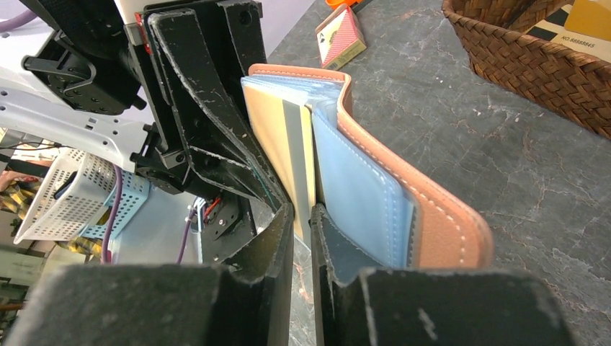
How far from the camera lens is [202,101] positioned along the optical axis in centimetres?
16.2

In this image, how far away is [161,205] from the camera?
0.723 meters

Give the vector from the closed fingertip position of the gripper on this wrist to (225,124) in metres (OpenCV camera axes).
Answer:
(-0.040, -0.043, 0.016)

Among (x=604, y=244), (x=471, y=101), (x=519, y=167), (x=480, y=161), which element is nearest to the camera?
(x=604, y=244)

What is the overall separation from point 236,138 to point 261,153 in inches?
0.61

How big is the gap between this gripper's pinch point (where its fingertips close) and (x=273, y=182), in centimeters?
2.7

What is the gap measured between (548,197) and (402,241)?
180 millimetres

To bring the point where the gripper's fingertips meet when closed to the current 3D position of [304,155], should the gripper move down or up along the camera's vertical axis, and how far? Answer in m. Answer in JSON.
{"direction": "up", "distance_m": 0.025}

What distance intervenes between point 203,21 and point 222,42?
0.55 inches

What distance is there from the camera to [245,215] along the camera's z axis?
460mm

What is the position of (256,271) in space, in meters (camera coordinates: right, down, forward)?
(-0.011, 0.022, 0.072)

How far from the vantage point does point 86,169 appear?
71.0 cm

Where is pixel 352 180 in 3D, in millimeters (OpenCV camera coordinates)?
(17, 2, 110)

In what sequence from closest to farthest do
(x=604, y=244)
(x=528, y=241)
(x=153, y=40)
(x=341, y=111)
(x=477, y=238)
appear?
(x=477, y=238) → (x=341, y=111) → (x=153, y=40) → (x=604, y=244) → (x=528, y=241)

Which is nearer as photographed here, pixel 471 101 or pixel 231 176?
pixel 231 176

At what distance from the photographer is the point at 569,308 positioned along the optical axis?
7.26 inches

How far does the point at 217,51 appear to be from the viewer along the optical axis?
0.568 feet

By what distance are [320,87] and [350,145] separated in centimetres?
3.6

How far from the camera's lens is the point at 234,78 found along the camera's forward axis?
0.179 m

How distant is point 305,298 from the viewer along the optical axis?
0.323 m

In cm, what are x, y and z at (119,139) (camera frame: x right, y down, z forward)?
(-24.4, -4.6, 41.0)

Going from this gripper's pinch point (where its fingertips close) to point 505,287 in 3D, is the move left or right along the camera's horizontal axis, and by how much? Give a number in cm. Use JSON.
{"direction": "right", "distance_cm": 2.3}

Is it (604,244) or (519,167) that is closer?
(604,244)

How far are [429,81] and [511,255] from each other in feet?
0.628

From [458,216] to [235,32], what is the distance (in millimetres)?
147

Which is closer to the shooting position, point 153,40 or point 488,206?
point 153,40

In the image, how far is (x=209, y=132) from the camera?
19.6cm
